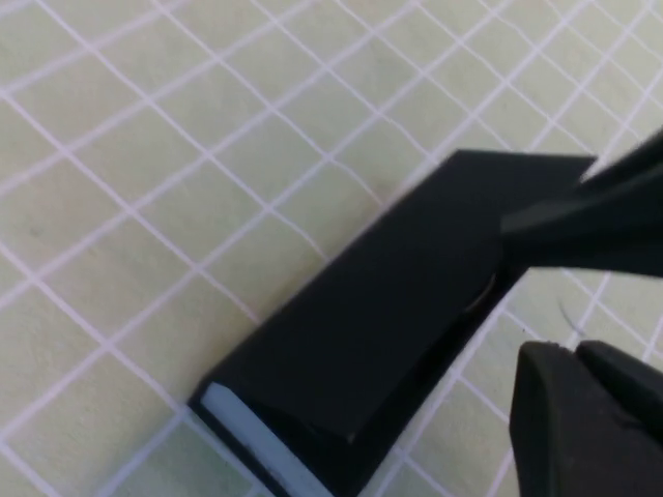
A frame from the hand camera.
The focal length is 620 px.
Operator: The spot at pixel <461, 28> or the spot at pixel <116, 374>: which one is farther away from the camera?
Robot: I'd go with the spot at pixel <461, 28>.
Operator: I want the one farther from the camera, the spot at pixel <574, 103> or the spot at pixel <476, 408>.
Robot: I'd go with the spot at pixel <574, 103>.
Operator: Say the depth of the spot at pixel <189, 97>.
Robot: Around 30.2cm.
Operator: What's the camera's distance to the spot at pixel <276, 162>?
Robot: Somewhere near 30.3cm.
Operator: Estimate the camera's range to the spot at pixel <192, 197>.
Robot: 27.8cm, roughly.
Operator: So how far is the spot at pixel <276, 162> from the spot at pixel <574, 103>?
Robot: They're about 21.7cm apart.
Operator: Measure the straight-line distance from the spot at pixel <189, 97> to the spot at pixel <116, 374>.
Robot: The distance is about 13.9cm.
